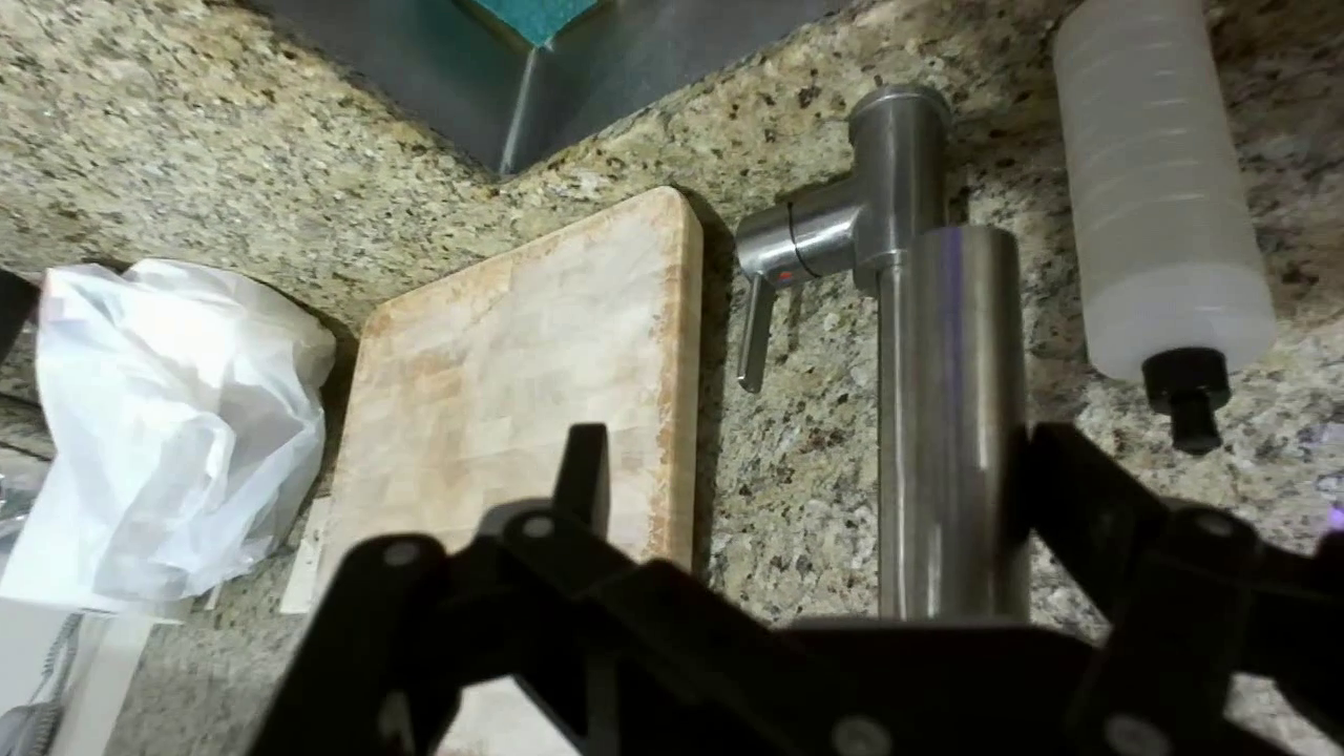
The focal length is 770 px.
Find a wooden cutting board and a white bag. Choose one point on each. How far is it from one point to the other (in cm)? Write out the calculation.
Wooden cutting board: pixel (539, 344), depth ≈ 54.4 cm
White bag: pixel (184, 358), depth ≈ 67.0 cm
Offset across the image ≈ 33.1 cm
Depth offset = 67.0 - 54.4 = 12.6 cm
Distance = √(offset across the image² + depth offset²) = √(33.1² + 12.6²) = 35.4 cm
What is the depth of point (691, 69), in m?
0.459
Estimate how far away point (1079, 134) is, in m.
0.342
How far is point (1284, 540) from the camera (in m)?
0.298
